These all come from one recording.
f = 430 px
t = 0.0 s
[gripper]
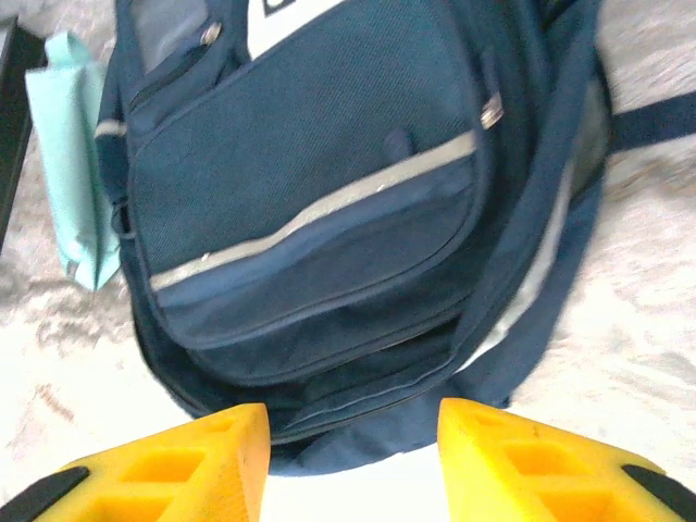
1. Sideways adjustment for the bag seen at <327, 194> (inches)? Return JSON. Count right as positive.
{"right_in": -0.5}
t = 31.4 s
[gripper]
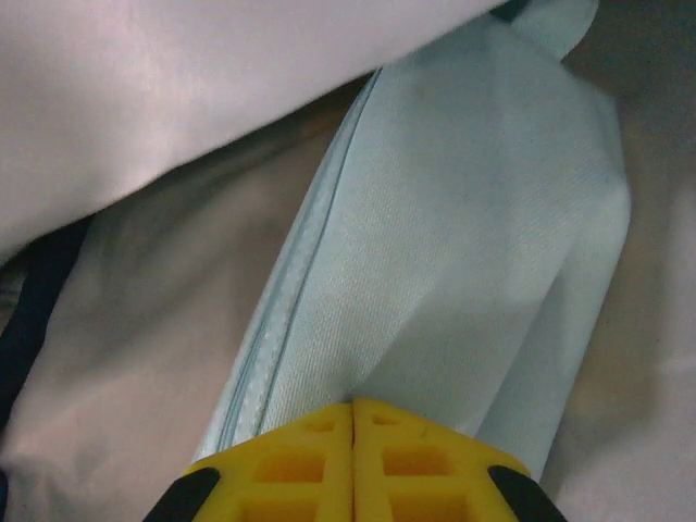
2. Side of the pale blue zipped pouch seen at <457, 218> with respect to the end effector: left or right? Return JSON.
{"value": "right"}
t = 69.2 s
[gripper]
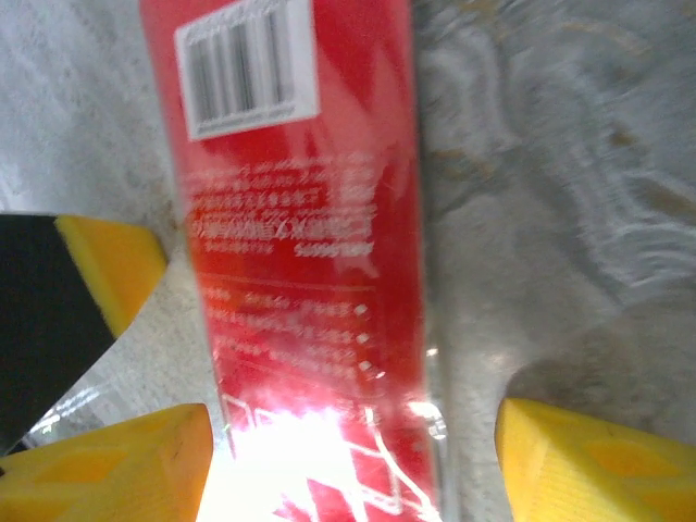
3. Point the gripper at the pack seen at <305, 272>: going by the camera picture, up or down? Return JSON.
{"value": "up"}
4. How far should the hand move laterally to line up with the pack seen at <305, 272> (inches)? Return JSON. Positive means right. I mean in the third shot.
{"right_in": -0.4}
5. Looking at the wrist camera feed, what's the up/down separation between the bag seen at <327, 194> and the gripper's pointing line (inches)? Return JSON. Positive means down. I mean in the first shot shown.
{"down_in": -0.2}
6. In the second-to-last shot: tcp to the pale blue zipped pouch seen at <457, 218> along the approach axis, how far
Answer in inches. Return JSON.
{"value_in": 1.0}
